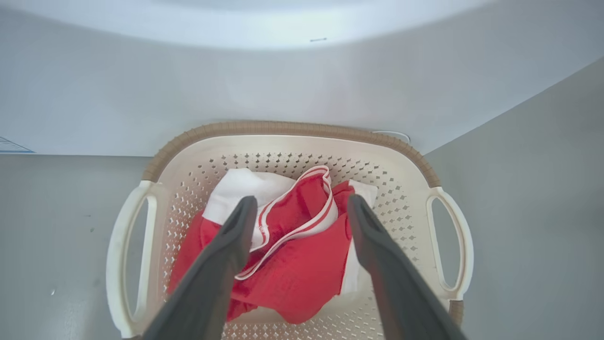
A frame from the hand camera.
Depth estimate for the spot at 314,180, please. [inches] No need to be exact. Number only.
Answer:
11
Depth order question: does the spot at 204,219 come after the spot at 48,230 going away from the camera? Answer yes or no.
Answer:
no
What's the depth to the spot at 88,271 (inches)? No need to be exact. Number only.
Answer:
11
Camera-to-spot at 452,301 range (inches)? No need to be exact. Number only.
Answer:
9
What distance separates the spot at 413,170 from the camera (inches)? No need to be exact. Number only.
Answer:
11
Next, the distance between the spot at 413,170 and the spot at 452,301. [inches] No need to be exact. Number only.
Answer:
6
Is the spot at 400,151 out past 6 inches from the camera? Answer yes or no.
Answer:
yes
